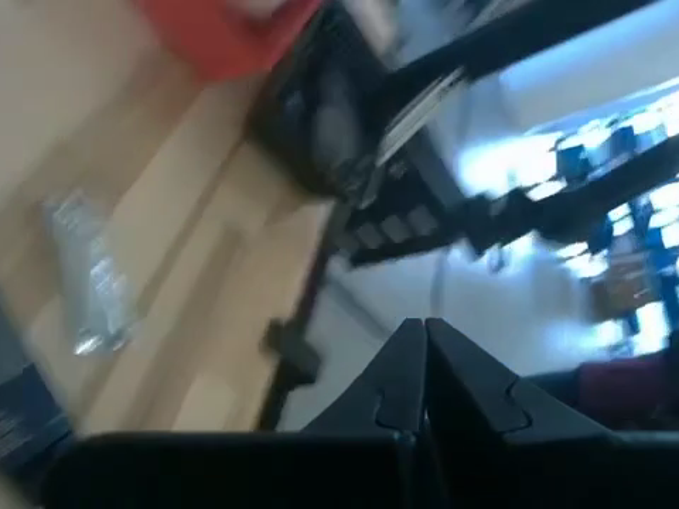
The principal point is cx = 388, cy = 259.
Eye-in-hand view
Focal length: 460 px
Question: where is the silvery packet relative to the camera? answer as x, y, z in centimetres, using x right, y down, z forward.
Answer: (-15.3, 1.0, 23.2)

